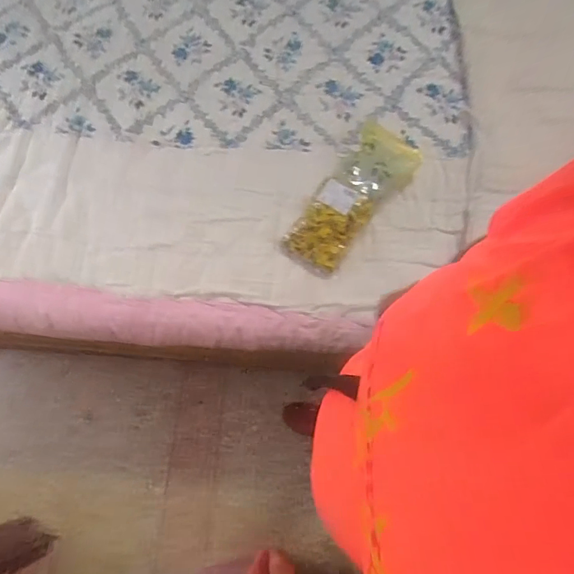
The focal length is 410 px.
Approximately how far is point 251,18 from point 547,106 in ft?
2.765

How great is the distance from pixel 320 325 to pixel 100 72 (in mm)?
933

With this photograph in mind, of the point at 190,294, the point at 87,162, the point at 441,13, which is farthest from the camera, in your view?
the point at 441,13

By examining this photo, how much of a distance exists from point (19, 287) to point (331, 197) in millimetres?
741

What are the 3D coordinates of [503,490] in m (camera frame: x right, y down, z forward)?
(0.111, 0.105, 0.209)

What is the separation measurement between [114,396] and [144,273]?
576 millimetres

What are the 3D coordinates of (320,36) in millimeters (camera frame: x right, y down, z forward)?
(95, -717, 1169)

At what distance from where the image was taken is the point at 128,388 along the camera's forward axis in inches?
51.83

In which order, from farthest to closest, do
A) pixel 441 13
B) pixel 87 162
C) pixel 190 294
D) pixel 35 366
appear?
pixel 35 366, pixel 441 13, pixel 87 162, pixel 190 294

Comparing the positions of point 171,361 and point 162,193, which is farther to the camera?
point 171,361

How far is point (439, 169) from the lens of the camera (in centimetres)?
100.7

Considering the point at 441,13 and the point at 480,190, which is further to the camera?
the point at 441,13

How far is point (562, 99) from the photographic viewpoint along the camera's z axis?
1.027 meters

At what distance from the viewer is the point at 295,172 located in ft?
3.380

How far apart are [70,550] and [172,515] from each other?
275 mm

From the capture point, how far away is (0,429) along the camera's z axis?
1.275 metres

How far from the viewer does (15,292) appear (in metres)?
0.933

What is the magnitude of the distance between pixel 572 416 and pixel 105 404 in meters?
1.353

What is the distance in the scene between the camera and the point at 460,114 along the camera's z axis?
1051 millimetres

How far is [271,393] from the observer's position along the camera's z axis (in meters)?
1.322

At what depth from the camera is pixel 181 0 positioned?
1.216 m

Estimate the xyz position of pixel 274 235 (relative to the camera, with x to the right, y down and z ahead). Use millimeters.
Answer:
(-29, -122, 972)
